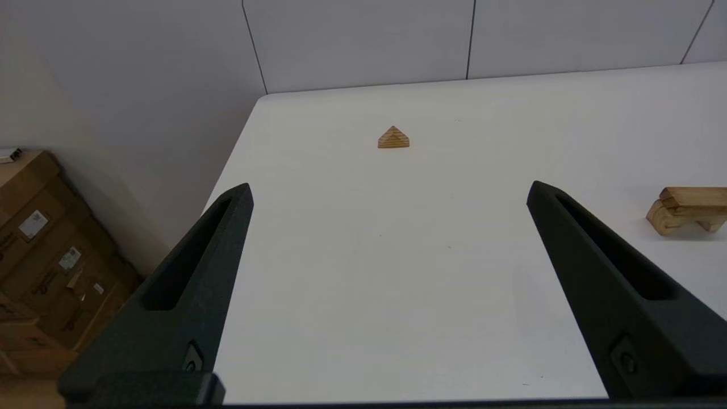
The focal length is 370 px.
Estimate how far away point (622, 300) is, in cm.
7.6
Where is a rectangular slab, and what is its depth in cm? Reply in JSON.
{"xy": [693, 197], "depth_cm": 37.5}
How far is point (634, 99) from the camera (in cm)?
61.7
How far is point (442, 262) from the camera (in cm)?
39.6
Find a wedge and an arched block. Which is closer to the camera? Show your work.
Wedge: pixel (393, 138), depth ≈ 55.8 cm
Arched block: pixel (661, 218), depth ≈ 39.5 cm
Comparison: 39.5 < 55.8
Closer to the camera: arched block
